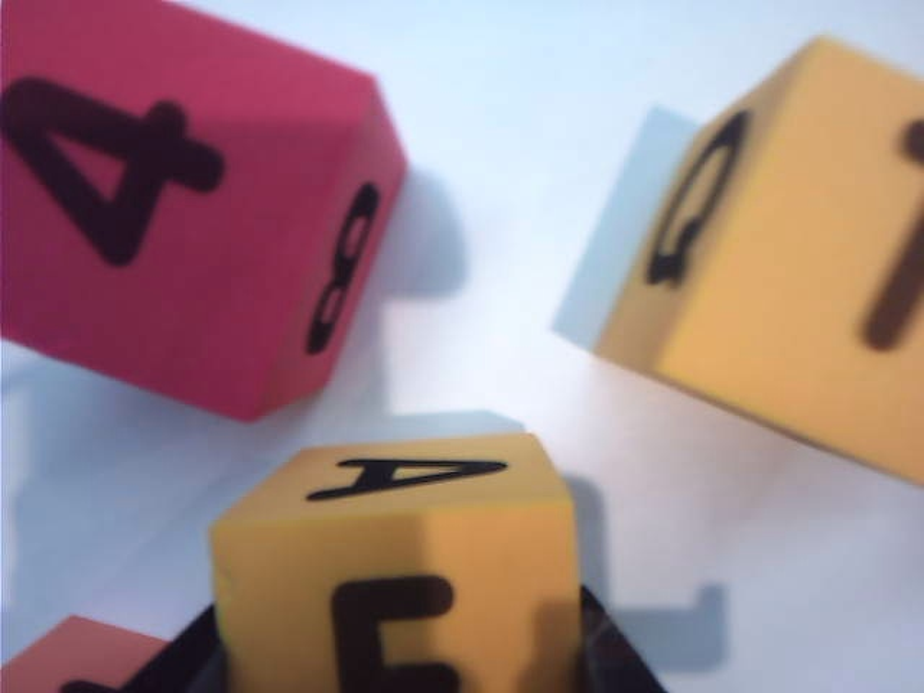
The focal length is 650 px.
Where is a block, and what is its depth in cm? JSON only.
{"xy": [771, 302], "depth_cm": 9.1}
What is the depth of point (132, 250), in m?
0.09
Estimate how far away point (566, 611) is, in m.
0.09
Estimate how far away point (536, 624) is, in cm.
9.0
